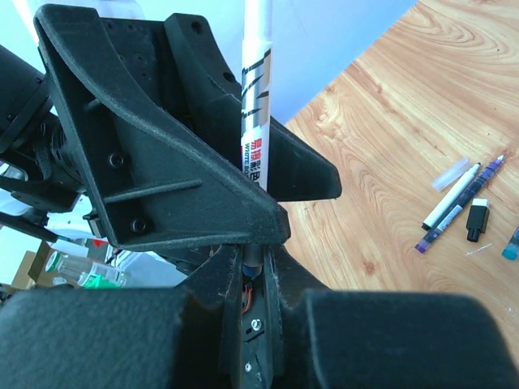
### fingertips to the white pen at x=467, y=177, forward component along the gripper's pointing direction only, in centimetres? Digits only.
13.1

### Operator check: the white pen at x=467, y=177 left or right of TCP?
right

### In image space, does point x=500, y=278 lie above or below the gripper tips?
below

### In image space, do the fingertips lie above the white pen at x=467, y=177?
no

